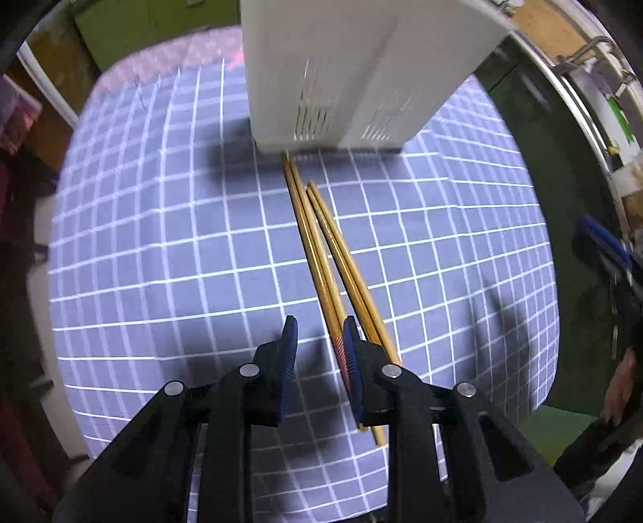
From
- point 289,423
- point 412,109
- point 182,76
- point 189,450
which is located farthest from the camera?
point 182,76

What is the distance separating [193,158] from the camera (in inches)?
7.17

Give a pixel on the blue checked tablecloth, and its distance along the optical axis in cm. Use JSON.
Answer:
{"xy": [161, 241], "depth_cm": 16.9}

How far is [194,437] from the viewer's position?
0.058 metres

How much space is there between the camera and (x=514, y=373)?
20.3 centimetres

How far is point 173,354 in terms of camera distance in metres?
0.158

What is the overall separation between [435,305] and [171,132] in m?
0.294

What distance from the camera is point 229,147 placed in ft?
0.619

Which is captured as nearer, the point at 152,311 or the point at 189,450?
the point at 189,450

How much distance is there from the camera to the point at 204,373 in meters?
0.160

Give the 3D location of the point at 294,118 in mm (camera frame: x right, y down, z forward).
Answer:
(-16, -96, 144)

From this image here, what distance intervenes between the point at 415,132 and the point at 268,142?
12.2 cm

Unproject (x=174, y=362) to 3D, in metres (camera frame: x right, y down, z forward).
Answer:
(-0.112, 0.076, 0.157)

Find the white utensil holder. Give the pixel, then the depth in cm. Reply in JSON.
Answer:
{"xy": [353, 68], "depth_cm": 10.3}

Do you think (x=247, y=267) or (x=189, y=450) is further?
(x=247, y=267)

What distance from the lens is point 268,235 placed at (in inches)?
7.21

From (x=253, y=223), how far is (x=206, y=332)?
3.51 inches

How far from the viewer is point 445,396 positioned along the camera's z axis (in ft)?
0.225

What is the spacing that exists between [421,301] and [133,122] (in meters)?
0.342
